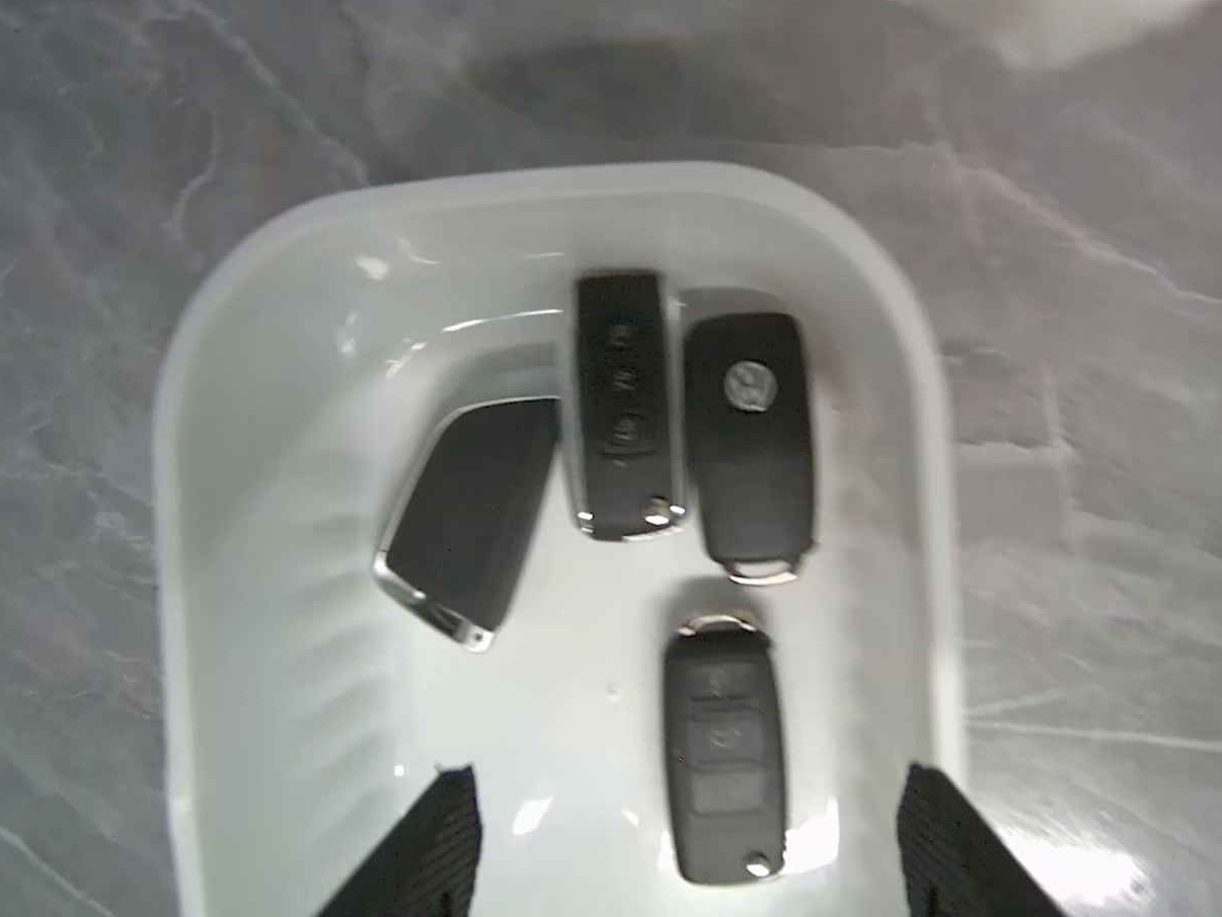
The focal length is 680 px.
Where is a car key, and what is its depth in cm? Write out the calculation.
Pixel: (724, 715)
Edges: (666, 752), (781, 745)
Size in the image = sqrt((781 - 666)**2 + (752 - 745)**2) = 115 px
Actual size ~ 3.1 cm
Depth = focal length * actual size / size in the image = 680 * 3.1 / 115 = 18.3 cm
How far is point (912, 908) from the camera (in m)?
0.081
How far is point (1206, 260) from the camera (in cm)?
19.1
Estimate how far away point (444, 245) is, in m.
0.155
